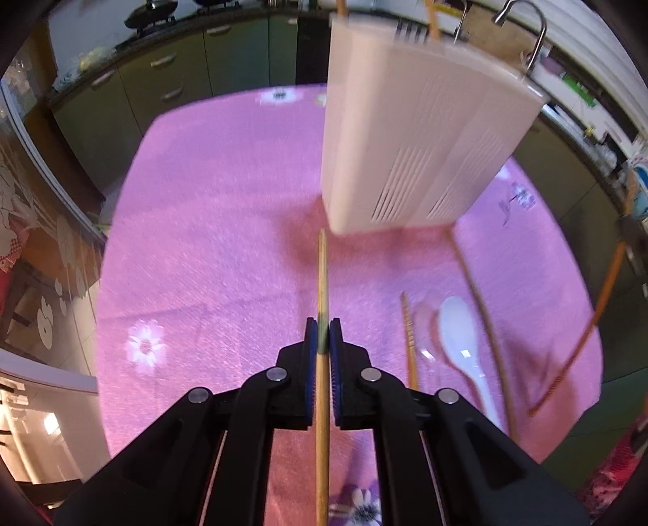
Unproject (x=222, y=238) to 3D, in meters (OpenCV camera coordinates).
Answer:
(-0.084, -0.023, 0.198)

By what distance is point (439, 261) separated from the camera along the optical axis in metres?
0.205

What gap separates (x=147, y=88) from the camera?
78.6cm

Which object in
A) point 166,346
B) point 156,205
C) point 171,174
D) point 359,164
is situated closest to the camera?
point 359,164

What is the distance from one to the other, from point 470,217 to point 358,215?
0.146 m

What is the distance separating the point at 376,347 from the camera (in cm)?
16.9

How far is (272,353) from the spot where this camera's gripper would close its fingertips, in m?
0.053

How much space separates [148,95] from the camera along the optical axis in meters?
0.826

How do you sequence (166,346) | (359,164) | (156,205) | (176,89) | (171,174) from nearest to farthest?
(359,164), (166,346), (156,205), (171,174), (176,89)

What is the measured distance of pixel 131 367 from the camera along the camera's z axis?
5.57 inches

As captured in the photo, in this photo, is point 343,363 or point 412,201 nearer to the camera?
point 343,363

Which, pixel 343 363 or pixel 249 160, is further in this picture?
pixel 249 160

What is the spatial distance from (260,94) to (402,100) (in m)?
0.329

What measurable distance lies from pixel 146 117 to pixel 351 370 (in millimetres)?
1530

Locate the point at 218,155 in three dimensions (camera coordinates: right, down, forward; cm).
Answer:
(-11.7, -12.4, 24.6)

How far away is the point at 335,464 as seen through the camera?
0.423ft

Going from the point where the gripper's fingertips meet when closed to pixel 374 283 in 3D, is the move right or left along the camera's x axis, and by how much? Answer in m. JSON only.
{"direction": "right", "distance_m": 0.041}

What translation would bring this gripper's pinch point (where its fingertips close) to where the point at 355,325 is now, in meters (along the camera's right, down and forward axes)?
(0.024, 0.009, 0.045)

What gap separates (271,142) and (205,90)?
4.359ft

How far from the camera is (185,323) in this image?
0.536ft

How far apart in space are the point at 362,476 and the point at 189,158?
0.346m

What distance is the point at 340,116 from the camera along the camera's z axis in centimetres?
11.8

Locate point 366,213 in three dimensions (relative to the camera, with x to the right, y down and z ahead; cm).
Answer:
(3.3, -3.9, 18.1)

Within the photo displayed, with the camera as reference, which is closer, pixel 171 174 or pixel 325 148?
pixel 325 148

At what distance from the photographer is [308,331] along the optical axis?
0.110 meters

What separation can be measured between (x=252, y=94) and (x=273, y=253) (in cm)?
30.0

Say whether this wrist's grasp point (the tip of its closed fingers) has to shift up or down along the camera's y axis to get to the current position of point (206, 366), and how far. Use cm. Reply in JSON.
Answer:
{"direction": "down", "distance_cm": 3.6}
